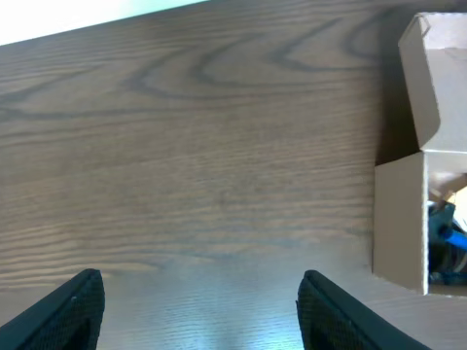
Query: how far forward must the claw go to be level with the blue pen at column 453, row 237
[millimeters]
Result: Roughly 212 mm.
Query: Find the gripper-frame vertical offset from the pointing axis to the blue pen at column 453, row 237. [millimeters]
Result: Down 143 mm.
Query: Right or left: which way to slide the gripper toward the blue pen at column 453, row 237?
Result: Right.
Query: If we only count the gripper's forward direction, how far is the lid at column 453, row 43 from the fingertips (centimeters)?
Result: Roughly 30.4 cm.
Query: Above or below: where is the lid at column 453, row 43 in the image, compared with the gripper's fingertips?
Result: Above.
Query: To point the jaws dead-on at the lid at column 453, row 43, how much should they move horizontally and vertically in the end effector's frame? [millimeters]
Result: Right 282 mm / up 52 mm.
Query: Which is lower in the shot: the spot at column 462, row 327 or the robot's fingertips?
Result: The spot at column 462, row 327.
